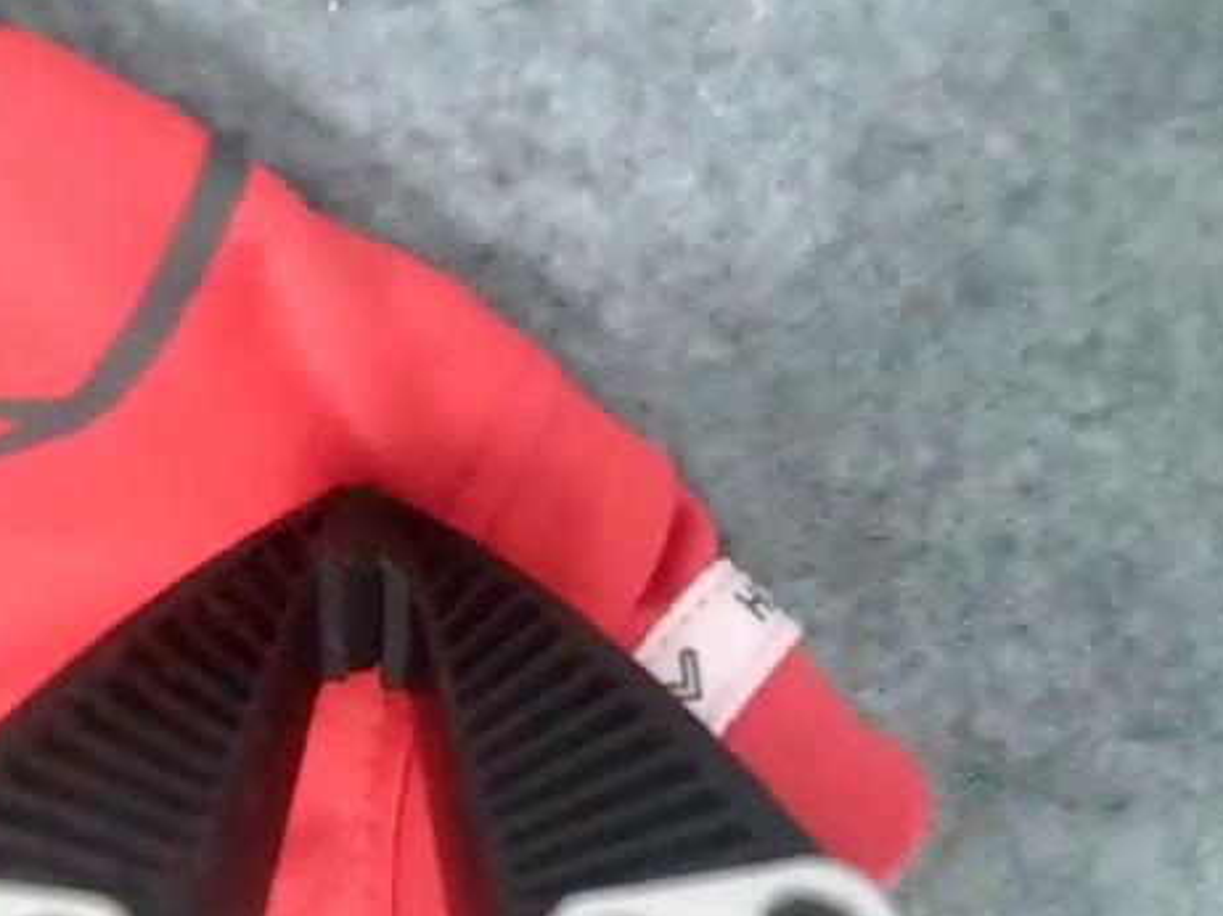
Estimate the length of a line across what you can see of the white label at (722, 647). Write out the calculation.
Real size ≈ 1.1 cm
Edge pixels: (672, 605), (764, 682)
Size in the image = sqrt((764 - 672)^2 + (682 - 605)^2) = 120 px
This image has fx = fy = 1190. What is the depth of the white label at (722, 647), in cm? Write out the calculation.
Distance from the camera = focal length * real size / size in the image = 1190 * 1.1 / 120 = 10.9 cm
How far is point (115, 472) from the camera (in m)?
0.109
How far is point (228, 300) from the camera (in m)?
0.103
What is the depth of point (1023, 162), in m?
0.115
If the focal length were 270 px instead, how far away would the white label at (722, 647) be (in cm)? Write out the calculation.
Distance from the camera = focal length * real size / size in the image = 270 * 1.1 / 120 = 2.5 cm
